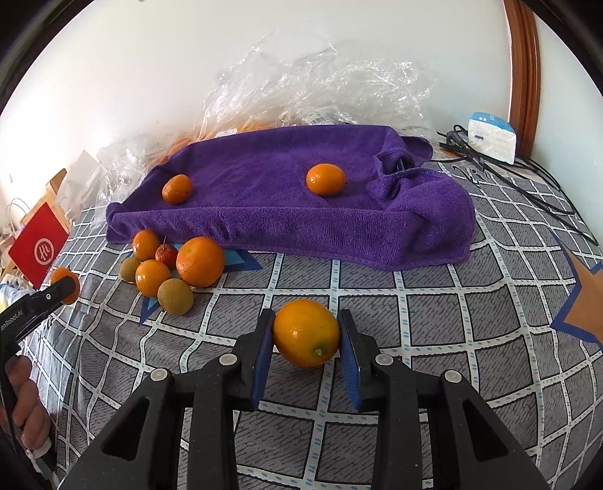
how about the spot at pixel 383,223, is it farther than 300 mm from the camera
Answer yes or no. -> No.
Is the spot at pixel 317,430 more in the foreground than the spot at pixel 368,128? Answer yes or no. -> Yes.
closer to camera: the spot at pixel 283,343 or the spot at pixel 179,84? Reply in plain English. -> Going with the spot at pixel 283,343.
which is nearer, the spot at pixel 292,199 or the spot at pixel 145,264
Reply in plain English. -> The spot at pixel 145,264, by the look of it.
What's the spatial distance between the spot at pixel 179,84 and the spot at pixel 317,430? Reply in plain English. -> approx 624 mm
